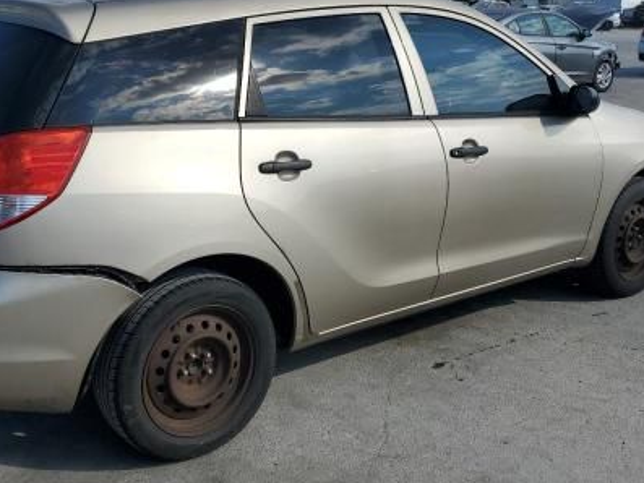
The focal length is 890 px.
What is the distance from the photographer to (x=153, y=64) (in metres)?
3.25

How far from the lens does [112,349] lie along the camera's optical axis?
3.15 metres

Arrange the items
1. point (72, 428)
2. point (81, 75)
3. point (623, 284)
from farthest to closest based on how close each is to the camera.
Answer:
point (623, 284) > point (72, 428) > point (81, 75)

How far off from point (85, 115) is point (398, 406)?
6.05 feet

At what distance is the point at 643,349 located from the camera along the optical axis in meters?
4.57

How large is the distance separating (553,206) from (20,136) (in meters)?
2.78

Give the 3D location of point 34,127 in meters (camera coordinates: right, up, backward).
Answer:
(-0.97, 0.39, -2.97)

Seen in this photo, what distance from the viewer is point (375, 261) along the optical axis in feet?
12.8

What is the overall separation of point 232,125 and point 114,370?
1.00m

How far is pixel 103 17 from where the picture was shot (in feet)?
10.5

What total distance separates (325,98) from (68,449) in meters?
1.75

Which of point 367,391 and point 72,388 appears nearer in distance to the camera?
point 72,388

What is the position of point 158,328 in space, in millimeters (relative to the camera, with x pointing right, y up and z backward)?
(-587, -311, -3182)

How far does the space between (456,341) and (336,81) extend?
1.60 m

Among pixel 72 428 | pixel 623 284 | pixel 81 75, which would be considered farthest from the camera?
pixel 623 284

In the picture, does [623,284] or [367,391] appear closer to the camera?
[367,391]

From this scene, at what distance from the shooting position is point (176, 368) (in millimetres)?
3322

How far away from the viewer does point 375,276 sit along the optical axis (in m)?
3.91

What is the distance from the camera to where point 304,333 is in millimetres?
3759

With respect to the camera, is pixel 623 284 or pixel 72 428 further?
pixel 623 284

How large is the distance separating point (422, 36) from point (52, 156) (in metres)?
1.91

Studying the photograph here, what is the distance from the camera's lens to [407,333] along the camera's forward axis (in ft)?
15.5

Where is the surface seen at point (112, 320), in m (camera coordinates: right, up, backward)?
(-0.73, -0.28, -3.11)
